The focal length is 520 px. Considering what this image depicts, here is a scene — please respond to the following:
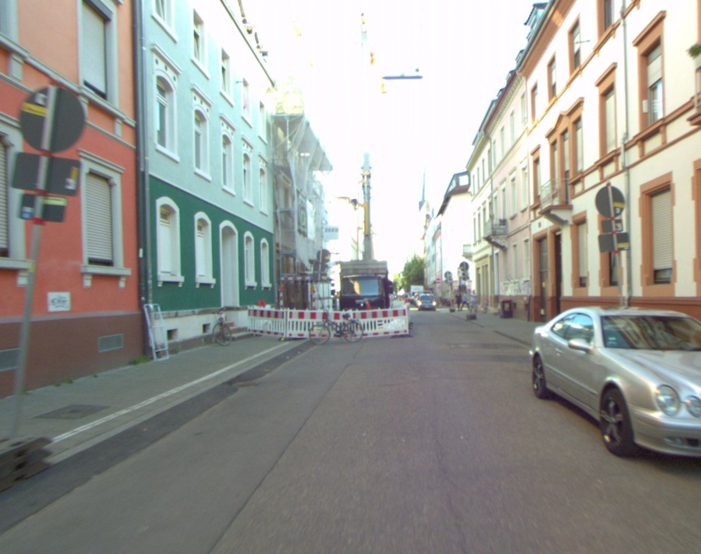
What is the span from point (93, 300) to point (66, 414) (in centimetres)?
322

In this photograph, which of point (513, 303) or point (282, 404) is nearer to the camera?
point (282, 404)

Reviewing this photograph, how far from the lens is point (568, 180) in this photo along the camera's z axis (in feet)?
61.1

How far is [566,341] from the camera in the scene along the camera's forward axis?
699 cm

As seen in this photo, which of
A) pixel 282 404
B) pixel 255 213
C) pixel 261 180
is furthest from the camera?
pixel 261 180

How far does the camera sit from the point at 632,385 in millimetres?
4462

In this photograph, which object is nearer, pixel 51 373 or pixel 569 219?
pixel 51 373

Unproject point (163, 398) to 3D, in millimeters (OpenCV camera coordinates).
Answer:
(-2948, 1991, 8664)

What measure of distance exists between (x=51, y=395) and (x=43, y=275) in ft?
6.40

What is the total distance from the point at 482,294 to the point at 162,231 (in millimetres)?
28868

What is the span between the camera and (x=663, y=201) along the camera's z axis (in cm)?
1166

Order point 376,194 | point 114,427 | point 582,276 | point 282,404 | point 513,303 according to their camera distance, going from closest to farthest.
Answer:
point 114,427, point 282,404, point 582,276, point 513,303, point 376,194

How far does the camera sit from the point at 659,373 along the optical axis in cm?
472

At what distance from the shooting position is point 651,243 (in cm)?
1212

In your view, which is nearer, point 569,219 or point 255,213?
point 569,219

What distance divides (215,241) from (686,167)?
13104 mm

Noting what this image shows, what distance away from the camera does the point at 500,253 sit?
1225 inches

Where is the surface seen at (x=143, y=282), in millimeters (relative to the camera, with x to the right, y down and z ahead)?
(-4554, 150, 12265)

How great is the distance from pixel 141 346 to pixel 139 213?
9.66 feet

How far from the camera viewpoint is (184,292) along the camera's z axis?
569 inches

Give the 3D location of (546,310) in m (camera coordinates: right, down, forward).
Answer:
(8.28, 1.40, 20.63)

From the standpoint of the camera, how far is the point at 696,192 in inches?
393

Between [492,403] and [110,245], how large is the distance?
8.23 m
